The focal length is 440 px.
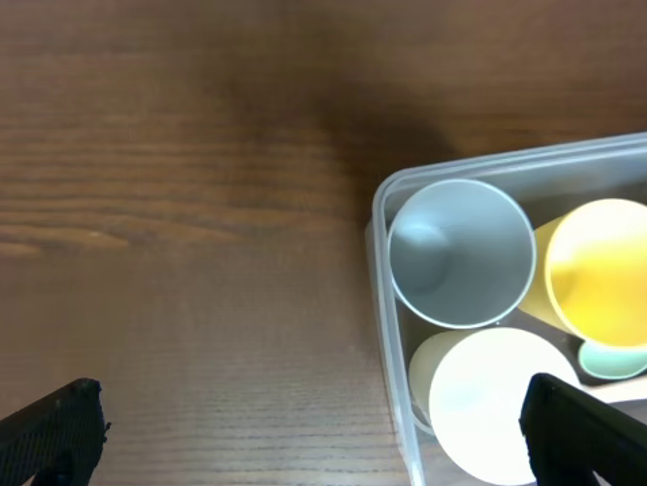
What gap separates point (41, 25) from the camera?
307mm

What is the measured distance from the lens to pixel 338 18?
32.5cm

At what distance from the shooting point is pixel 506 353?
0.224 meters

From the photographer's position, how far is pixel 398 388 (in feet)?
0.686

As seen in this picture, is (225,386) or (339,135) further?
(339,135)

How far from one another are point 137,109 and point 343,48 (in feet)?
0.510

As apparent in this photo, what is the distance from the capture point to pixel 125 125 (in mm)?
305

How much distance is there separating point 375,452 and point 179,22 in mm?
334

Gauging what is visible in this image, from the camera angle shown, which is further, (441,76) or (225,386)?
(441,76)

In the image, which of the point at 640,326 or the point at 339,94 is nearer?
the point at 640,326

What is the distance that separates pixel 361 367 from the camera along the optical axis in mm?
304

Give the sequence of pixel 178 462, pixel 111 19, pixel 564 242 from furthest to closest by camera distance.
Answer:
pixel 111 19
pixel 178 462
pixel 564 242

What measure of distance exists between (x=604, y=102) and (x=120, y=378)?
1.319ft

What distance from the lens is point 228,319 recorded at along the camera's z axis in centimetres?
30.0

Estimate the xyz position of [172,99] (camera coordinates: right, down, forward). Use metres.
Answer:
(-0.108, -0.102, 0.310)

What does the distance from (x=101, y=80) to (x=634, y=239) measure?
1.147ft

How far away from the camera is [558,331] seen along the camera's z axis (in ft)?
1.039

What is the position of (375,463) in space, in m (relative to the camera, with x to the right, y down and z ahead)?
(0.035, 0.150, 0.299)

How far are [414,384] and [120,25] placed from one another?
1.032 feet

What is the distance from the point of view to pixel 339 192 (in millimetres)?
314

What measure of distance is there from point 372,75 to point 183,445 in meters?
0.291

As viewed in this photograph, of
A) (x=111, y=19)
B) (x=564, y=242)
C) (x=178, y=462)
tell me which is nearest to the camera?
(x=564, y=242)

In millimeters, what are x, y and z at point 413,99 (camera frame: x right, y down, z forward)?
(65, -104, 324)
